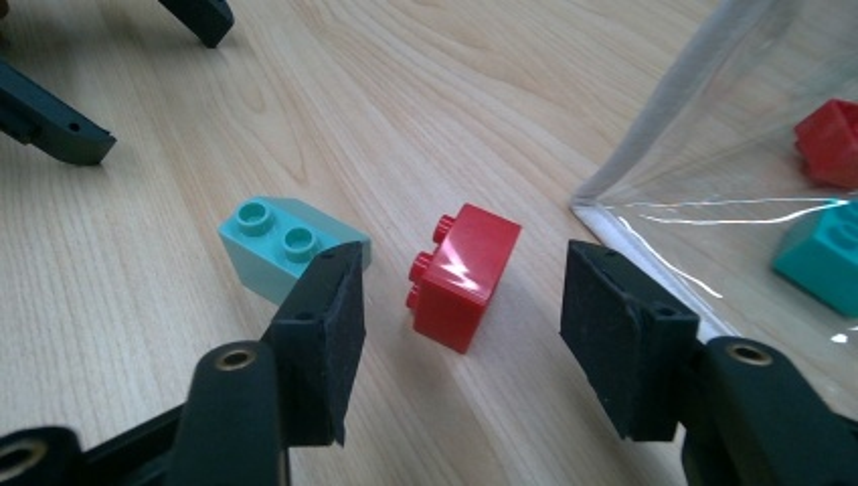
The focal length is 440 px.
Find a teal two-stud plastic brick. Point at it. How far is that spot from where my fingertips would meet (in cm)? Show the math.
Where the fingertips would meet: pixel (463, 269), depth ≈ 11.2 cm
Teal two-stud plastic brick: pixel (276, 231), depth ≈ 12.4 cm
Ahead = object depth - fingertip depth = 12.4 - 11.2 = 1.2 cm
Right of the fingertips ≈ -5.2 cm
Down from the fingertips ≈ -1.0 cm
Distance = sqrt(ahead^2 + right^2 + down^2) = sqrt(1.2^2 + (-5.2)^2 + (-1.0)^2) = 5.4 cm
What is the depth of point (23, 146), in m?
0.171
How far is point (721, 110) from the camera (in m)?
0.232
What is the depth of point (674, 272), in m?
0.165
